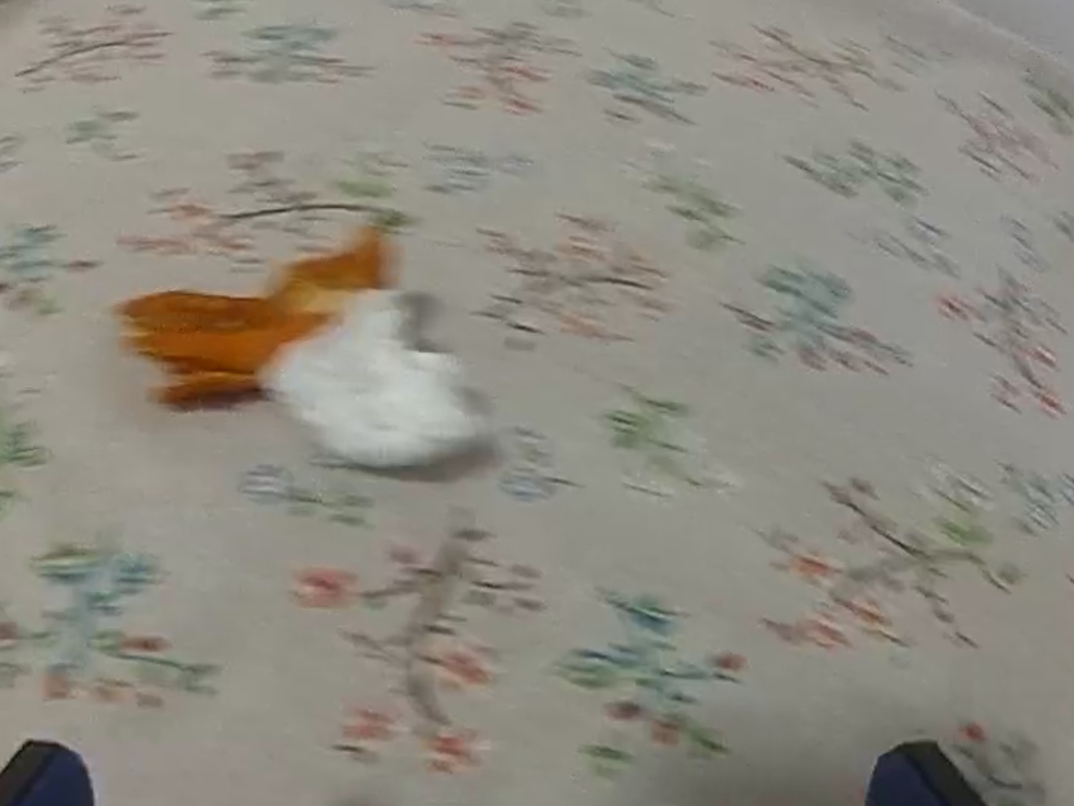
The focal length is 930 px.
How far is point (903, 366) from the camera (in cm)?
25.3
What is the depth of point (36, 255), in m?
0.239
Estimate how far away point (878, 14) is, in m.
0.340
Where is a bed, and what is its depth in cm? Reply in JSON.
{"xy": [666, 180], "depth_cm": 28.0}
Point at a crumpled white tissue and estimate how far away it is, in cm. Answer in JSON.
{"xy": [389, 404], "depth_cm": 20.6}
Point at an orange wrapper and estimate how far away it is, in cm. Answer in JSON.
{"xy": [229, 330], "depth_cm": 21.7}
